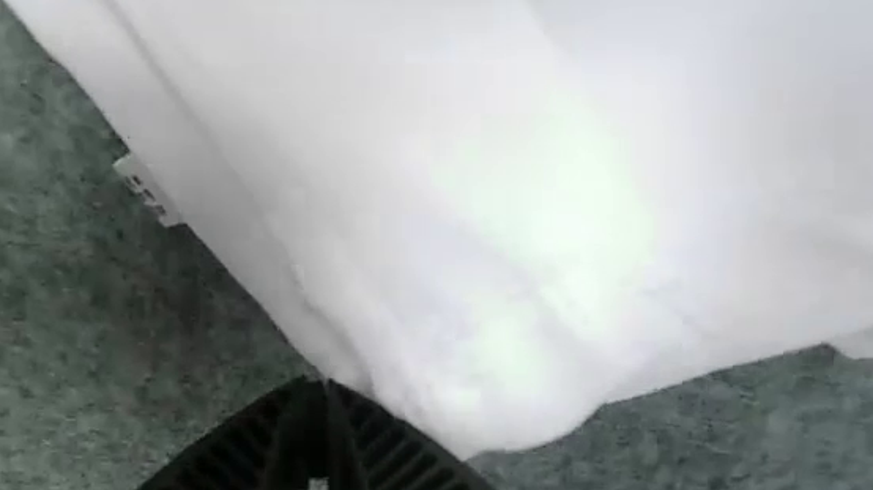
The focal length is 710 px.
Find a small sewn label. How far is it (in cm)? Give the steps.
Location: (139, 180)
Edge pixels: (122, 158), (173, 224)
Size in the image = sqrt((173 - 122)**2 + (224 - 158)**2) = 83 px
True size ~ 1.6 cm
Depth = focal length * true size / size in the image = 710 * 1.6 / 83 = 13.7 cm
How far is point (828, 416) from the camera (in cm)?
15.5
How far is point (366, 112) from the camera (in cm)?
12.2
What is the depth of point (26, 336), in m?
0.164
